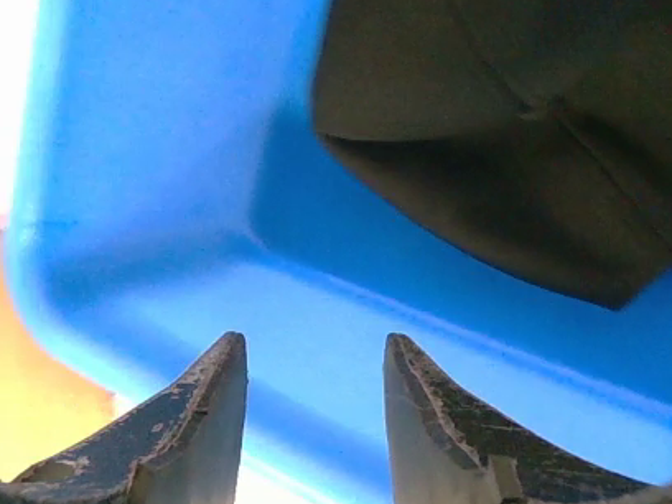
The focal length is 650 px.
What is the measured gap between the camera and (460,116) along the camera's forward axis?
221 mm

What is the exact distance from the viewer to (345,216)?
0.32 meters

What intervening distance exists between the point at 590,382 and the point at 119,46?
0.24 meters

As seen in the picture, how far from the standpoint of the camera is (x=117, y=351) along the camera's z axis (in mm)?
253

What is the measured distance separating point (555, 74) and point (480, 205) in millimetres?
68

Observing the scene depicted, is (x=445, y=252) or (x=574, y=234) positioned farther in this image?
(x=445, y=252)

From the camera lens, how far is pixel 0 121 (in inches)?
17.00

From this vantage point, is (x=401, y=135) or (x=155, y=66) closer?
(x=401, y=135)

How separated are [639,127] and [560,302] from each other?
0.266 ft

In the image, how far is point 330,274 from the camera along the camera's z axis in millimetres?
331

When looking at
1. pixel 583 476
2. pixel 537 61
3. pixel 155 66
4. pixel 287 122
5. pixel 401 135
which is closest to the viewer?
pixel 583 476

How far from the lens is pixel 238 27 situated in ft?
0.99

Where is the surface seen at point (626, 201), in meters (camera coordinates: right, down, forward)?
(0.112, -0.019, 0.251)

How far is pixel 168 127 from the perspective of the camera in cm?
29.0

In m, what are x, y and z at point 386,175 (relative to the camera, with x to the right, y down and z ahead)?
(0.020, -0.031, 0.263)

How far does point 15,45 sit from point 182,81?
0.20 m

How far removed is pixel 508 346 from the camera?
294mm

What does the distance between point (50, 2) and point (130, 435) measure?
19.8 cm

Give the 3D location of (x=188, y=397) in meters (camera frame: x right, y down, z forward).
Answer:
(-0.023, 0.023, 0.101)

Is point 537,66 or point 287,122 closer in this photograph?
point 537,66

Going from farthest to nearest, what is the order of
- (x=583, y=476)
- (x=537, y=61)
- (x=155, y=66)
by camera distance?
(x=155, y=66) > (x=537, y=61) > (x=583, y=476)

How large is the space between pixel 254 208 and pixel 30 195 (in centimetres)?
12.3

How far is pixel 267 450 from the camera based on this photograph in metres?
0.23
